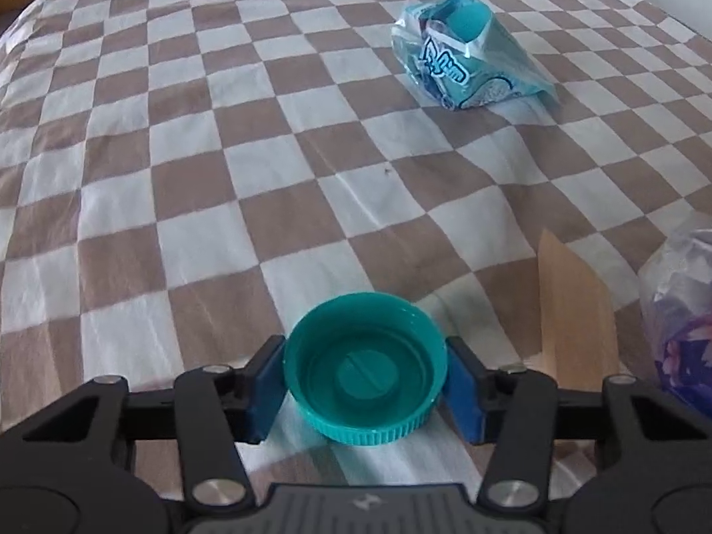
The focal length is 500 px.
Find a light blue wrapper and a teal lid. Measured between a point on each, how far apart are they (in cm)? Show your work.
Light blue wrapper: pixel (464, 63), depth ≈ 23.7 cm
Teal lid: pixel (365, 377), depth ≈ 14.2 cm
Gap in the image plane ≈ 13.6 cm
Depth gap = 23.7 − 14.2 = 9.5 cm
Distance = √(gap in the image plane² + depth gap²) = √(13.6² + 9.5²) = 16.6 cm
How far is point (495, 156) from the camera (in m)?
0.245
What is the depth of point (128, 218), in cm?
20.5
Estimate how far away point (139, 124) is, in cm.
25.5
